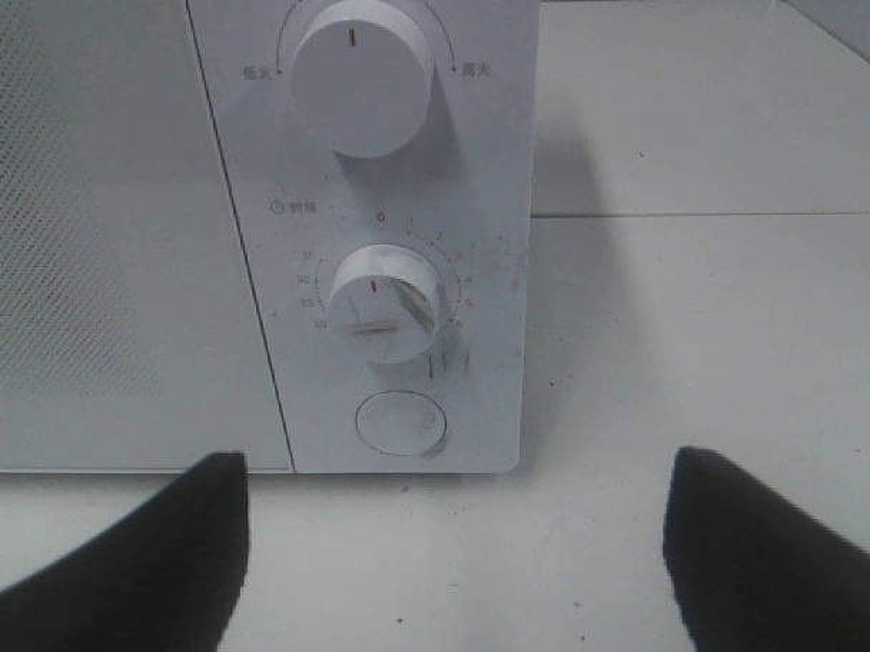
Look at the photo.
**Question:** How far and in which direction is the timer knob from the gripper's fingertips? Give it as x, y, z in inches using camera axes x right, y forward, z up.
**Answer:** (-0.9, 4.1, 1.4)

**Question:** pos of the button relative to cam, x right, y forward, z up, in inches
**Answer:** (-0.9, 11.0, -1.7)

